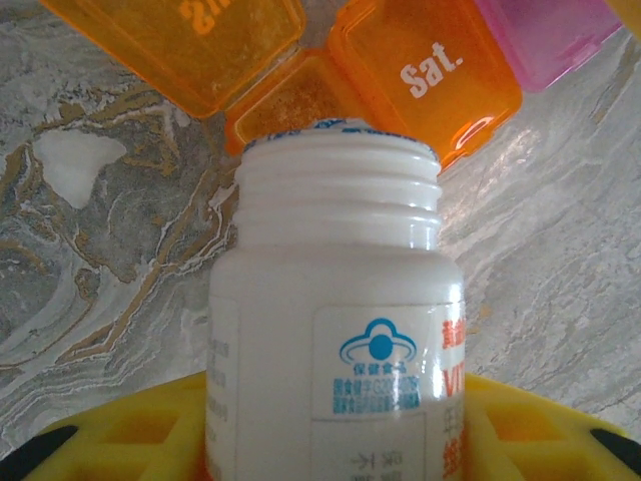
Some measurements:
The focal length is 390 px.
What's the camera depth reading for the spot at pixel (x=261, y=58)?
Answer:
7.3 cm
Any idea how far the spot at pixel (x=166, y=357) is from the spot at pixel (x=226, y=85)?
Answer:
8.6 cm
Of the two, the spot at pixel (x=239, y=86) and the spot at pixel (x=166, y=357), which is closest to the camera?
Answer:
the spot at pixel (x=239, y=86)
